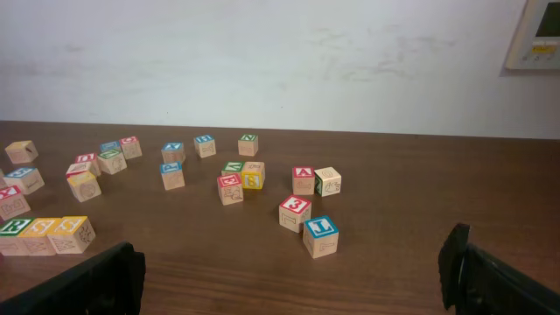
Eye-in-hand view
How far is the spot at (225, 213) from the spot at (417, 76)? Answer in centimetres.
44.9 cm
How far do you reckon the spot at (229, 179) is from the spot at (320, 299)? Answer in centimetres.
About 20.0 cm, straight-line.
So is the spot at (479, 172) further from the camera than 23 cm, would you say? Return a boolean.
True
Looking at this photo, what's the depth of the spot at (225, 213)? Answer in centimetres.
About 38.6 cm.
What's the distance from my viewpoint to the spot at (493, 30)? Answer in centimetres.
49.8 cm, roughly.
